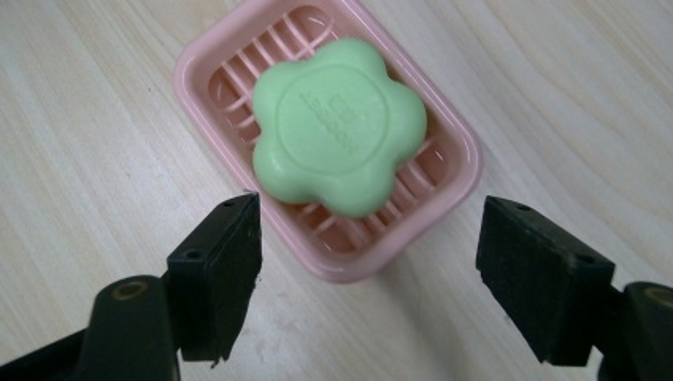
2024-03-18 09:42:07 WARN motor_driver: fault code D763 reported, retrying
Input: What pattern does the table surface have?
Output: It has a pale, streaky wood-grain pattern.
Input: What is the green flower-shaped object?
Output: It looks like a bar of soap.
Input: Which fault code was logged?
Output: The logged fault code was D763.
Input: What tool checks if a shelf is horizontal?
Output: A spirit level
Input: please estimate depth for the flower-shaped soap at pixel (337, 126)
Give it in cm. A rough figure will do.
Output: 12 cm
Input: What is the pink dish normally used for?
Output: It is used to hold a bar of soap and let it drain.
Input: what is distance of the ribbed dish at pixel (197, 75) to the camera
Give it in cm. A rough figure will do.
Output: 15 cm
